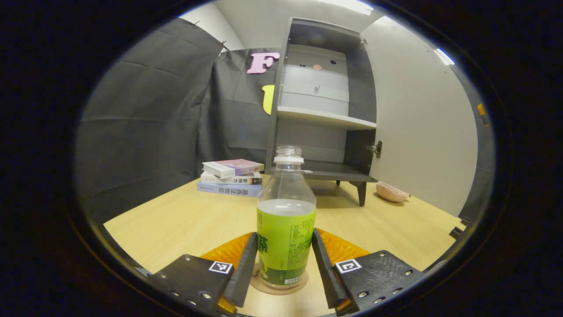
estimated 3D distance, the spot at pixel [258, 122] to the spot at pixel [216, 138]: 34.7 cm.
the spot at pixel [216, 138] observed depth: 96.8 cm.
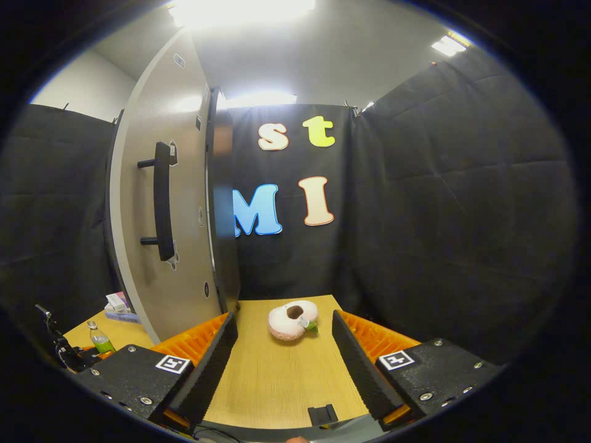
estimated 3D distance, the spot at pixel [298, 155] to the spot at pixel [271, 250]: 18.1 cm.
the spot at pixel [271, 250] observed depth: 31.2 cm.
